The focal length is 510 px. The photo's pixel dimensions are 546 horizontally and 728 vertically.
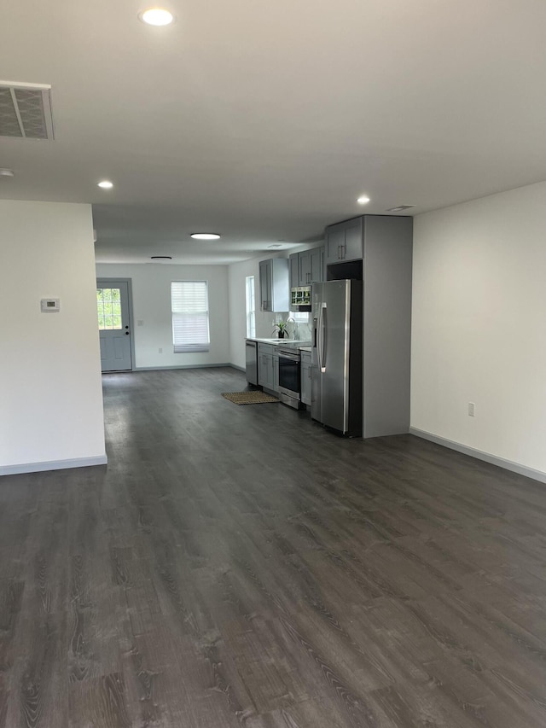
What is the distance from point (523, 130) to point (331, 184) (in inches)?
62.0

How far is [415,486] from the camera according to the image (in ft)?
14.3

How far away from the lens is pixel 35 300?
474cm

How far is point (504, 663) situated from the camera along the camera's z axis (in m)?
2.18

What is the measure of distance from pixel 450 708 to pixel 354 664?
16.1 inches

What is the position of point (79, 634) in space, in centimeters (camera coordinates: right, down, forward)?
(-92, 128, 242)

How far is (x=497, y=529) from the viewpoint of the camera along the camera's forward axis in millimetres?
3477

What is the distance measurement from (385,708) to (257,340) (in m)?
7.49

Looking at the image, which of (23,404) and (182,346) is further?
(182,346)

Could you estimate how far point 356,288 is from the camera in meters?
5.68

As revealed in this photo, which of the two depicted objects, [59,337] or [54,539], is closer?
[54,539]

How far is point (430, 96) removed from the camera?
2.40 m

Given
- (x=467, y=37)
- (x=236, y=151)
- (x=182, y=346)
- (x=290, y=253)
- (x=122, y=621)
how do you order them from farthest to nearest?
(x=182, y=346)
(x=290, y=253)
(x=236, y=151)
(x=122, y=621)
(x=467, y=37)

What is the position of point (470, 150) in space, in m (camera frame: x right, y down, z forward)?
(1.27, -1.37, 3.27)

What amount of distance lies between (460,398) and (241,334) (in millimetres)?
7071

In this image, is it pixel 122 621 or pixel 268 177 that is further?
pixel 268 177

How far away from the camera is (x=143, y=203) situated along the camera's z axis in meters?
4.80

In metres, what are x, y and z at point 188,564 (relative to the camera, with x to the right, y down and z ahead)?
(-0.51, 1.21, 3.07)

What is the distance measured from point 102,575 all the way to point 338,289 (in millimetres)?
3919

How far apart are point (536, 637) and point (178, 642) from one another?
165 centimetres

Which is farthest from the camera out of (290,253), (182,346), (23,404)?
(182,346)

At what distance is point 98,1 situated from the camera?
1632mm

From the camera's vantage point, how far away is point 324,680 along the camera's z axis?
2088 mm
